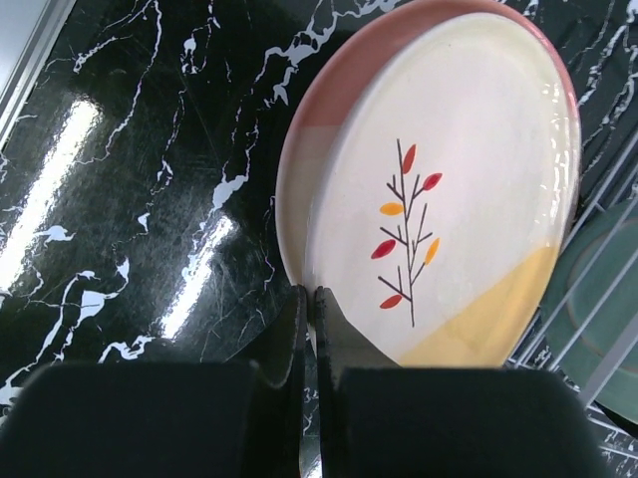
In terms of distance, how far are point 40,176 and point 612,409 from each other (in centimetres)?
42.5

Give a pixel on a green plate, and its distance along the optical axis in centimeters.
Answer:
(598, 281), 32.3 centimeters

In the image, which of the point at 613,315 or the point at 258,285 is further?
the point at 613,315

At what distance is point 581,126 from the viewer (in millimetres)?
350

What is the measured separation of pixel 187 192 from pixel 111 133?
0.171 ft

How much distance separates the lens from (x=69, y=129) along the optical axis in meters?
0.206

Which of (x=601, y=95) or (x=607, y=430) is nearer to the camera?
(x=601, y=95)

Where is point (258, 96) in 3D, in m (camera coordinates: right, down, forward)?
(-0.038, -0.090, 0.237)

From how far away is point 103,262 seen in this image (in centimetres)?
23.5

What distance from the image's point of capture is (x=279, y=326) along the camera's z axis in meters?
0.101

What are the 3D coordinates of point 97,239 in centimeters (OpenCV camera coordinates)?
(-13.3, -0.2, 23.0)

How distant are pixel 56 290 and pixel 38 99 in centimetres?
10.9

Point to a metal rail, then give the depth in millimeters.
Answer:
(25, 61), 192 millimeters

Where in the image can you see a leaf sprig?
(432,181)

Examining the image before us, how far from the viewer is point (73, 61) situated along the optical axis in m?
0.197

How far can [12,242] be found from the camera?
21.4 cm

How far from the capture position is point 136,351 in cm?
26.3

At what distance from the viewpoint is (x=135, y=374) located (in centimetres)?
3.4

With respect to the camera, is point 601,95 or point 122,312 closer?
point 122,312

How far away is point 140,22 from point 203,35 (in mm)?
32
